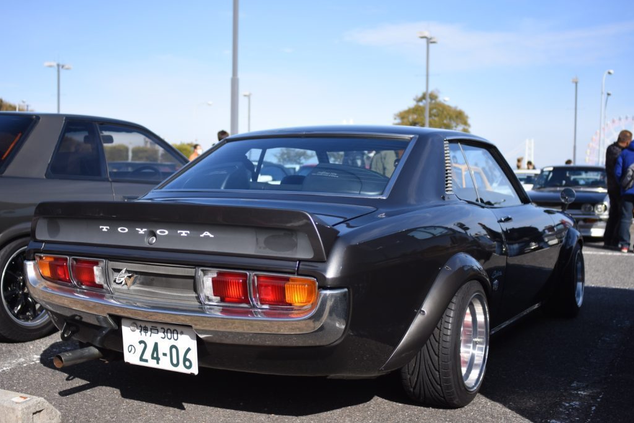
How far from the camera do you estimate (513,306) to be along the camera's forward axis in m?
4.13

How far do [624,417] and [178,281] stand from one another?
6.86ft

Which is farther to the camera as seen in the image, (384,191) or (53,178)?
(53,178)

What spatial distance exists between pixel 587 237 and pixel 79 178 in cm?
961

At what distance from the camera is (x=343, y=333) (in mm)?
2629

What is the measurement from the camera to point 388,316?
9.12 ft

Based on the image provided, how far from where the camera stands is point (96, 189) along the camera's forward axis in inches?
199

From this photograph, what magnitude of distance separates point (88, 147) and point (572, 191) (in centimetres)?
375

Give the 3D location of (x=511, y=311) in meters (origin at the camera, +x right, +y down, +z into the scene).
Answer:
(1.14, 0.59, 4.12)

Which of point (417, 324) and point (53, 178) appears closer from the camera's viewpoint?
point (417, 324)

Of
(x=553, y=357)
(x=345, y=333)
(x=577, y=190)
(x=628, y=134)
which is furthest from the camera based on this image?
(x=577, y=190)

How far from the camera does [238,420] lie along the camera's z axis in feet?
10.2

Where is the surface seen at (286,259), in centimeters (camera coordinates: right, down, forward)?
(-11, 18, 262)

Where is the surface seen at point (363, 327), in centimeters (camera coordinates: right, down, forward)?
(18, 44, 269)

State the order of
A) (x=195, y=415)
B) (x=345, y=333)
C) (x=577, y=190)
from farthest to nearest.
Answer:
(x=577, y=190)
(x=195, y=415)
(x=345, y=333)

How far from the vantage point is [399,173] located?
3381mm

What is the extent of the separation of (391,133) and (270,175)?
2.23 feet

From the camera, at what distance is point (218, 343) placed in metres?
2.73

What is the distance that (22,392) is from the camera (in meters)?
3.55

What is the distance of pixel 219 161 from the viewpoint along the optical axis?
398 cm

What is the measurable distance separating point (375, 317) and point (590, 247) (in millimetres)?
9349

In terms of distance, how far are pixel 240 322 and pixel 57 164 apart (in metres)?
2.84

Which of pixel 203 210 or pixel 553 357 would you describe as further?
pixel 553 357
